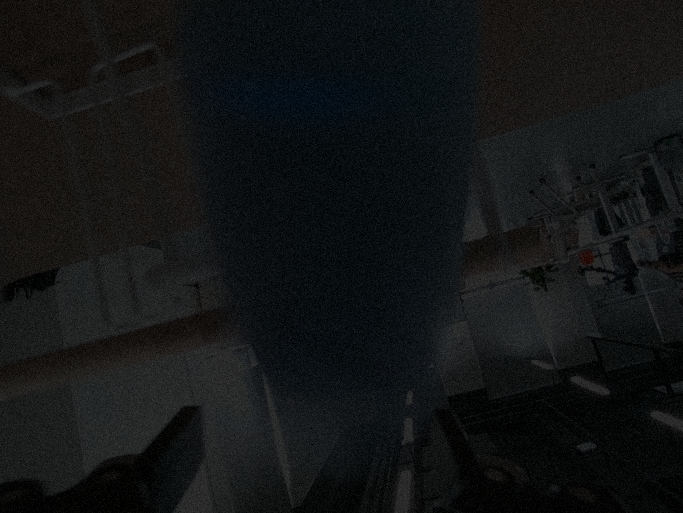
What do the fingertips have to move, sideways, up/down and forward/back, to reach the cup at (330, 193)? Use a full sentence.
The TCP reaches the cup at (330, 193) after a tool-frame translation of 0.01 meters right, 0.09 meters up and 0.04 meters back.

